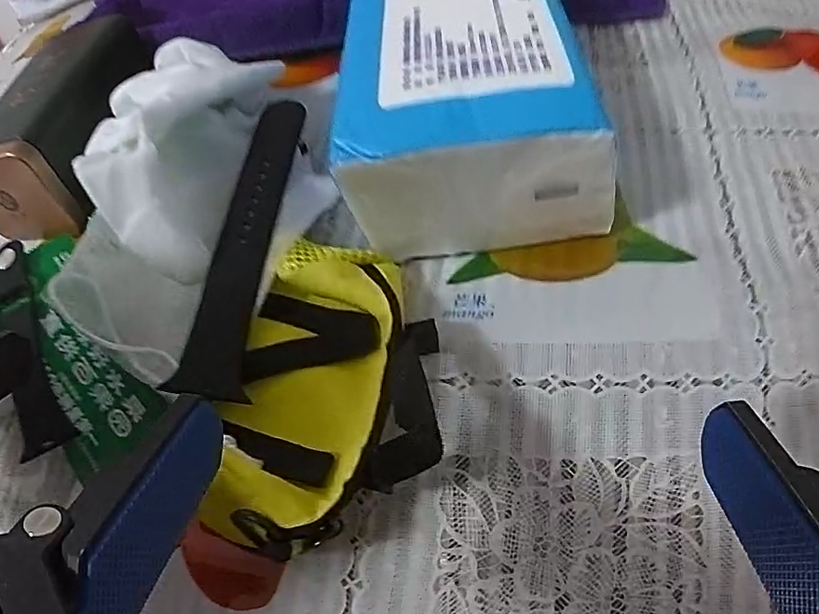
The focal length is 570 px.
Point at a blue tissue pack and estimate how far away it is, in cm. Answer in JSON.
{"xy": [472, 136], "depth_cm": 16.9}
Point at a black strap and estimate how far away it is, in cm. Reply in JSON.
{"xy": [415, 451], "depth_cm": 13.1}
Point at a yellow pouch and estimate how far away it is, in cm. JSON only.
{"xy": [333, 367], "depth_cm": 17.2}
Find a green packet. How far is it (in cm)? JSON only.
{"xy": [100, 396], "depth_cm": 17.5}
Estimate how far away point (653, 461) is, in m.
0.155
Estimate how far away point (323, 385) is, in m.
0.168
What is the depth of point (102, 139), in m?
0.212
